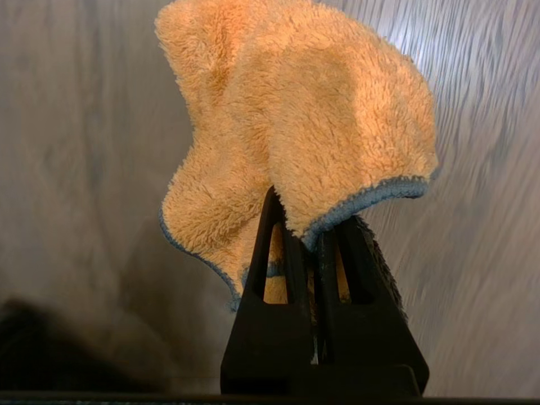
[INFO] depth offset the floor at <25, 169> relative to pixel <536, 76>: 0.098 metres
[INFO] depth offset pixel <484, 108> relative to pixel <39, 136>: -0.065 metres
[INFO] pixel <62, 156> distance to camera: 0.395 metres
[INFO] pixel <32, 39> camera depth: 0.345 metres
